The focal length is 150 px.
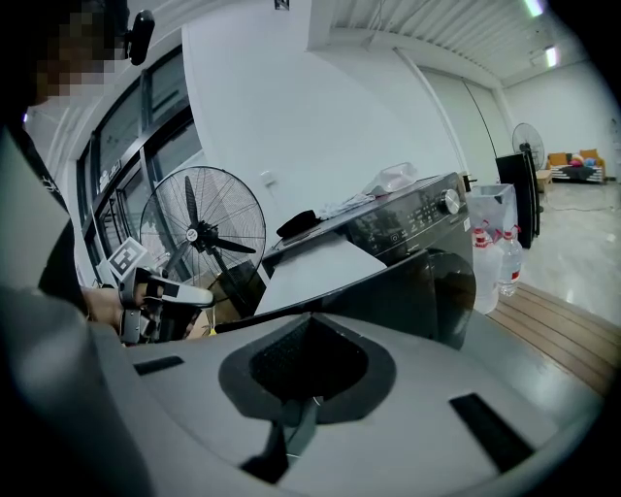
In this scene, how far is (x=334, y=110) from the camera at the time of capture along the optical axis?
36.23 inches

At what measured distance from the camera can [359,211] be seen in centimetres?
35.2

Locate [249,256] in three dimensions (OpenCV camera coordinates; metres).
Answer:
(-0.364, 0.070, 0.816)

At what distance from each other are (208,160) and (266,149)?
0.474 meters

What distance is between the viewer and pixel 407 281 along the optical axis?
0.110 metres

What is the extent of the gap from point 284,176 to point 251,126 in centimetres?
48.9

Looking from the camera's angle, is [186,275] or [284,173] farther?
[186,275]

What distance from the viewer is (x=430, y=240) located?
30.3 cm

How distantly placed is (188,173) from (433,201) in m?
1.108

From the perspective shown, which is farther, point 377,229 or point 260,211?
point 260,211

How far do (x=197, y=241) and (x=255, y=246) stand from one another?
32.7cm

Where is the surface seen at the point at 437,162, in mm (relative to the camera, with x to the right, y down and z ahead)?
(1252, -824, 1085)

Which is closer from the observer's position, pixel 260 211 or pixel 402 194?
pixel 402 194

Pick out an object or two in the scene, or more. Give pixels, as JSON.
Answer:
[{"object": "white slab", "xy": [311, 268]}]

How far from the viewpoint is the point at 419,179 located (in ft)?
1.480

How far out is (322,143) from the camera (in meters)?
0.972

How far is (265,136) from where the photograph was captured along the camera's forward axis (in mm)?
920

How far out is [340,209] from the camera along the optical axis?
1.609 ft
